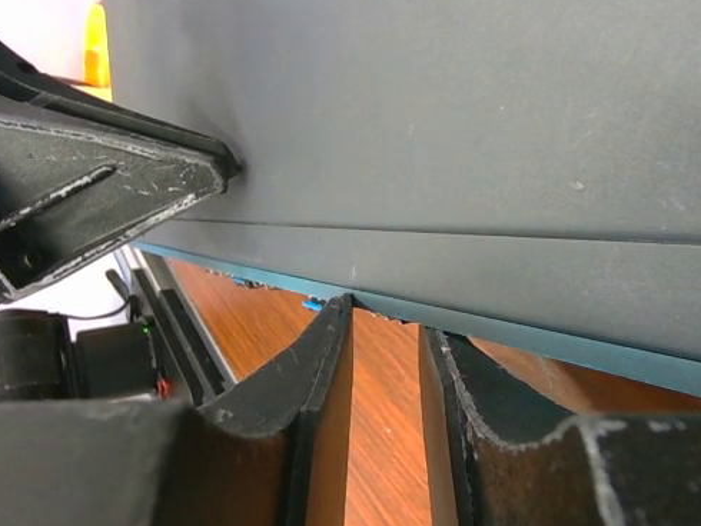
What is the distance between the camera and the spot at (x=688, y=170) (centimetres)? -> 6.9
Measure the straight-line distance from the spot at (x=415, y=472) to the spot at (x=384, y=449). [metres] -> 0.020
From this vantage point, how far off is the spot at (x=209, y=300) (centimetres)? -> 39.8
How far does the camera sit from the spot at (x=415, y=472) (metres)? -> 0.206
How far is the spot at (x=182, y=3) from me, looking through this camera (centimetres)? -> 23.8
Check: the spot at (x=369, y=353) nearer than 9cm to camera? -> no
